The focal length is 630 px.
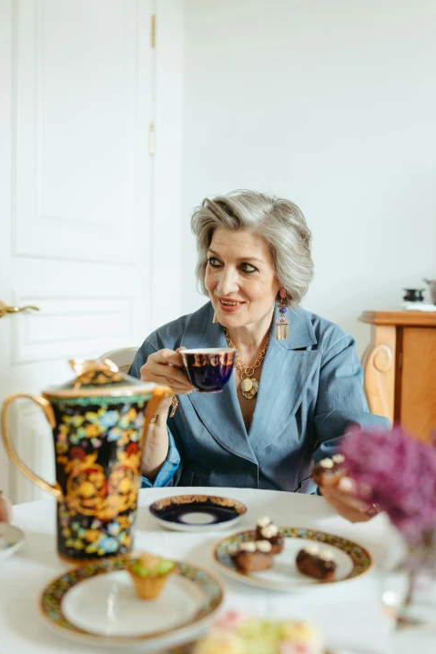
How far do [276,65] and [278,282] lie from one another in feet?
5.28

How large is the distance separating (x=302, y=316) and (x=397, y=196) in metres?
1.22

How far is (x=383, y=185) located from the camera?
269 centimetres

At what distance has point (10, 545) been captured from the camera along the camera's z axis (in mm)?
833

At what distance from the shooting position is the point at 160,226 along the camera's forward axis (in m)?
2.86

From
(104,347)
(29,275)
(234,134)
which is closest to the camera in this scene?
(29,275)

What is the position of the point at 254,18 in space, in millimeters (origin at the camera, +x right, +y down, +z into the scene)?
(169, -1431, 2918)

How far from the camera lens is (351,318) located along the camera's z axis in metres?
2.76

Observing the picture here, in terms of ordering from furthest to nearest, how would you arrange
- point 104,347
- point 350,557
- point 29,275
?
point 104,347
point 29,275
point 350,557

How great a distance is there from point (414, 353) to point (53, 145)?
4.70 ft

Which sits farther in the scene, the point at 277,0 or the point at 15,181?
the point at 277,0

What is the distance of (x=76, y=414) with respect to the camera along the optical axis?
2.39ft

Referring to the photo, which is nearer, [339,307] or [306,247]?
[306,247]

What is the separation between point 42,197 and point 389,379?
1.34 meters

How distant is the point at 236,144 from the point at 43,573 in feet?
8.16

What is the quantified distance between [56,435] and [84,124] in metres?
1.84

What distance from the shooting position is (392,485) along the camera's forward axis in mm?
504

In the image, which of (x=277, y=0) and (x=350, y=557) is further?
(x=277, y=0)

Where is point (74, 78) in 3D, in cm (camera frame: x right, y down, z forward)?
(-52, -89, 226)

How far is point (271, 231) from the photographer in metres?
1.63

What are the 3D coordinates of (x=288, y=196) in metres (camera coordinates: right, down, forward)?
(0.32, -0.60, 2.86)

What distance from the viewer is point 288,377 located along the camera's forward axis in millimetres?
1584

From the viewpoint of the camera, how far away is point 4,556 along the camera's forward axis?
0.80 meters
